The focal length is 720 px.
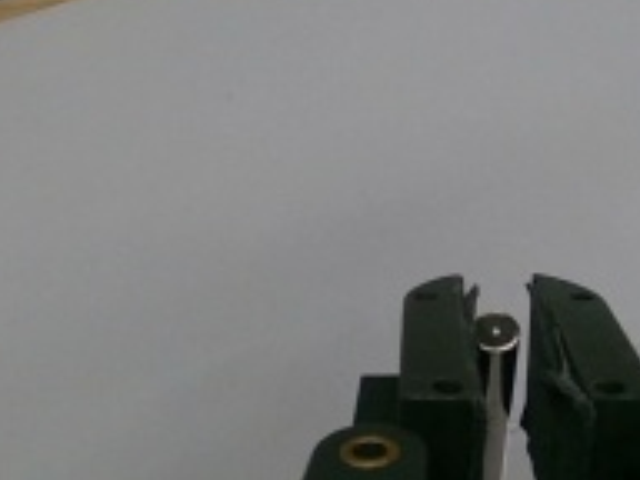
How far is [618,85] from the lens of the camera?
213 millimetres

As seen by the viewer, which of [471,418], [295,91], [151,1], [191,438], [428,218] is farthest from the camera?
[151,1]

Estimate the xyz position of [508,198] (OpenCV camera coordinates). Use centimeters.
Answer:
(5.1, -1.1, 19.0)

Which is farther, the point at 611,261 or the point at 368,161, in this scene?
the point at 368,161

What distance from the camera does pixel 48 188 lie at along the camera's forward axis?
0.220 metres

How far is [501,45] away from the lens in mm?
233

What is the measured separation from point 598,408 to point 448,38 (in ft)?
0.618

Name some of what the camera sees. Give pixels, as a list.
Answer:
- small upright metal pin [495, 398]

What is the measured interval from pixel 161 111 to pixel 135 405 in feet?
0.336

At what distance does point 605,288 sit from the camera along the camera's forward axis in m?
0.167

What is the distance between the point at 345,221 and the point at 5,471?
0.098 m

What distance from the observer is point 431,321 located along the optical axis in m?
0.094

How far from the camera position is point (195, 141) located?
0.734 feet

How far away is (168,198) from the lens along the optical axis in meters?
0.210

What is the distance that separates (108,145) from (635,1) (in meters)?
0.177

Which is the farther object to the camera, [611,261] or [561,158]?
[561,158]

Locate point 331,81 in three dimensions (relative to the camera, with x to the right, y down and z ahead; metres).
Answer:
(0.005, -0.049, 0.233)

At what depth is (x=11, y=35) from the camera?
0.275 m
